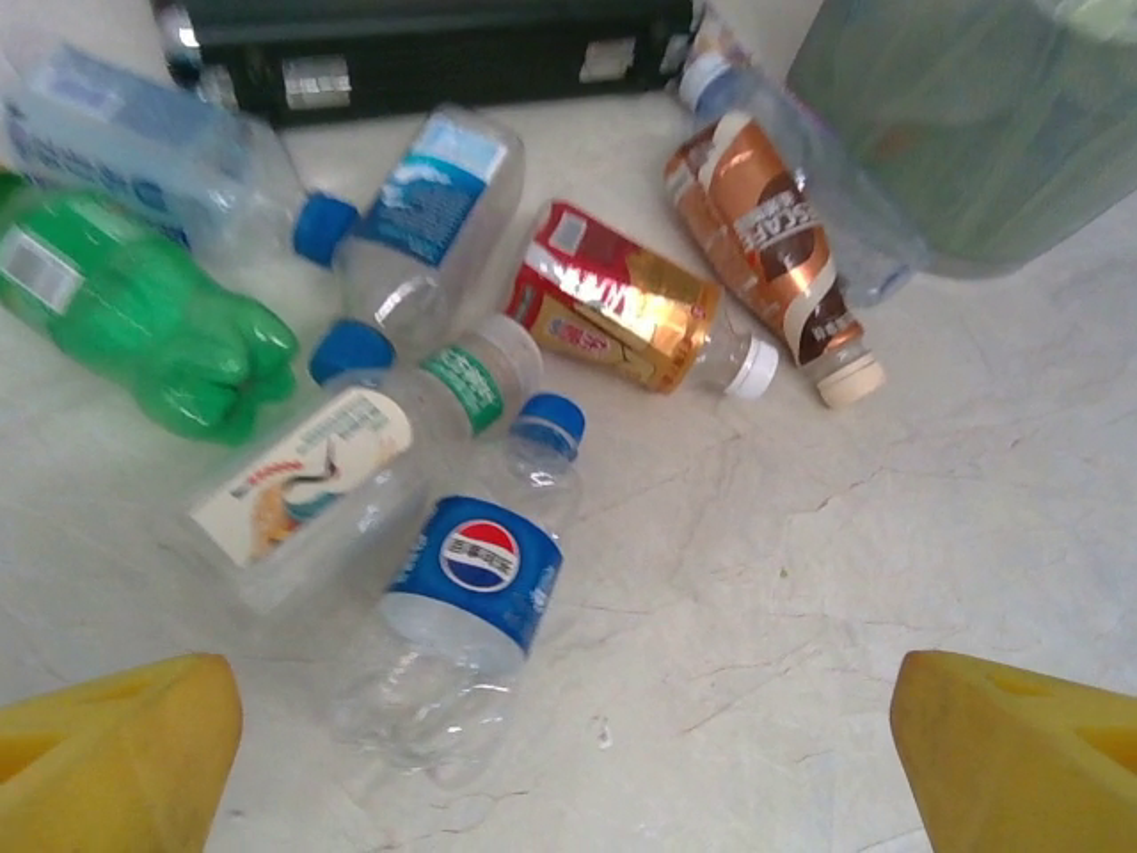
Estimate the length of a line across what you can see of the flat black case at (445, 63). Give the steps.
Actual size ~ 28.2 cm
Opposite edges: (169, 63), (675, 63)
Size in the image = 675 - 169 = 506 px
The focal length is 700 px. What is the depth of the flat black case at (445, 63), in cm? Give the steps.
Depth = focal length * actual size / size in the image = 700 * 28.2 / 506 = 39.0 cm
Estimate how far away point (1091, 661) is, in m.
0.342
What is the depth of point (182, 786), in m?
0.080
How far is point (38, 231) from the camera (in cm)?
25.4
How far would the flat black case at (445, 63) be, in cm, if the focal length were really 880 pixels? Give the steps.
Depth = focal length * actual size / size in the image = 880 * 28.2 / 506 = 49.0 cm
